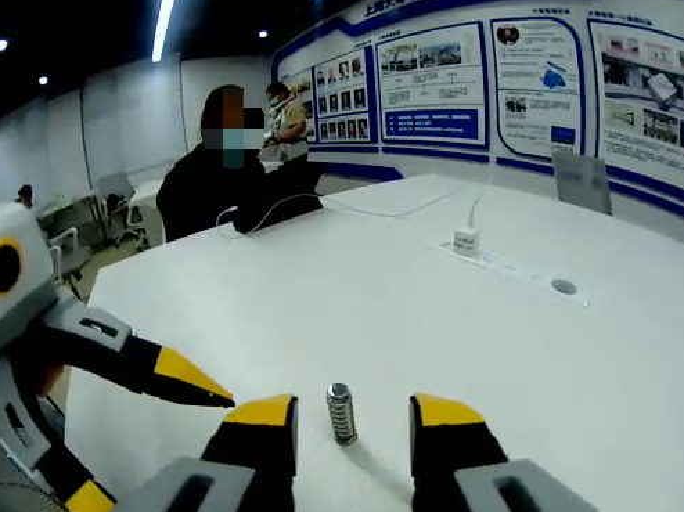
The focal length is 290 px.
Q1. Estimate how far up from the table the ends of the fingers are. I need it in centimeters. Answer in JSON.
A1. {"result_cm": 8.5}

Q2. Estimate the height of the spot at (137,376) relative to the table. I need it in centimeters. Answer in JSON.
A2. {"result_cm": 9.5}

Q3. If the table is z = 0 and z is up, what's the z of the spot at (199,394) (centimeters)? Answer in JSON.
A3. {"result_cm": 7.8}

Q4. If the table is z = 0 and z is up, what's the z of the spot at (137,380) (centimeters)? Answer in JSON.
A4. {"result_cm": 9.2}

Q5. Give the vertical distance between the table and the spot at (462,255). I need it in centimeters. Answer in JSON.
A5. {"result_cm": 0.0}

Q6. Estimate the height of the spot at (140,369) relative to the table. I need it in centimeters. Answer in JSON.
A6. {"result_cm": 9.9}

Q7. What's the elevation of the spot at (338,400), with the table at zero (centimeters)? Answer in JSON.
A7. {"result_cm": 5.2}

